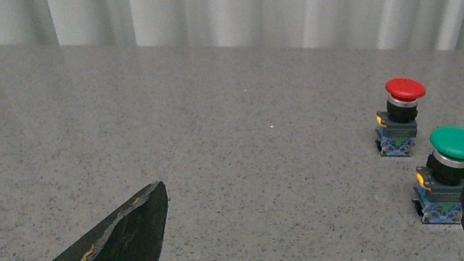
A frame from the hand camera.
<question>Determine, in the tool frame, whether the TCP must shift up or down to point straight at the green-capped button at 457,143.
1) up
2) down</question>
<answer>2) down</answer>
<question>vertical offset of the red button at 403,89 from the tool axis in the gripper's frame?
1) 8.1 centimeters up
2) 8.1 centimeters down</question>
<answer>2) 8.1 centimeters down</answer>
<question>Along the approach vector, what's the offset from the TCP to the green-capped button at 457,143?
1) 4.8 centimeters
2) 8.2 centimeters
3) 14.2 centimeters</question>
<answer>3) 14.2 centimeters</answer>
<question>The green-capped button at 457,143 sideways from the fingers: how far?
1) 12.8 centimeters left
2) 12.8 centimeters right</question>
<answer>2) 12.8 centimeters right</answer>
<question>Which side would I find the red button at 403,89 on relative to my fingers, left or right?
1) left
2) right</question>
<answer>2) right</answer>
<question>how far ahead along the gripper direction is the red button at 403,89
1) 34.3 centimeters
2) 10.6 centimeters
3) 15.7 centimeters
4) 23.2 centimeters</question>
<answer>4) 23.2 centimeters</answer>
